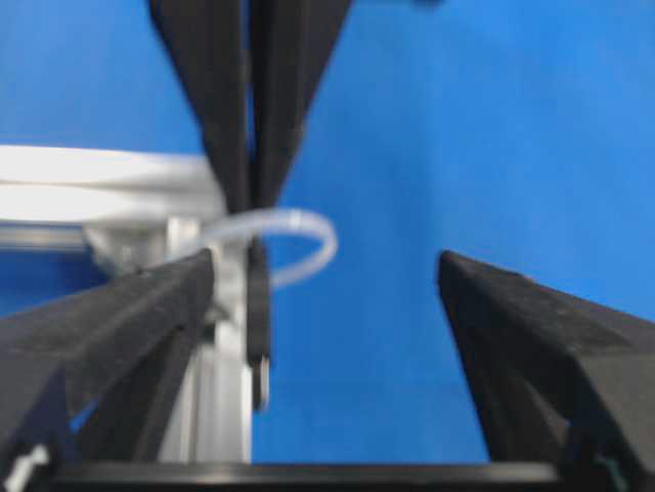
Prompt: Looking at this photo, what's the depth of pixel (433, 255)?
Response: That's 27 centimeters.

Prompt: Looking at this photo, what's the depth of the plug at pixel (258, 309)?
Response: That's 17 centimeters.

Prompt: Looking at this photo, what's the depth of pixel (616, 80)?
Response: That's 35 centimeters.

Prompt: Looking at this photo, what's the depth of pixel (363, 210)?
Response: That's 27 centimeters.

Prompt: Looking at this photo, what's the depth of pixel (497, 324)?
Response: That's 11 centimeters.

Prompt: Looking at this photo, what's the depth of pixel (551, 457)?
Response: That's 11 centimeters.

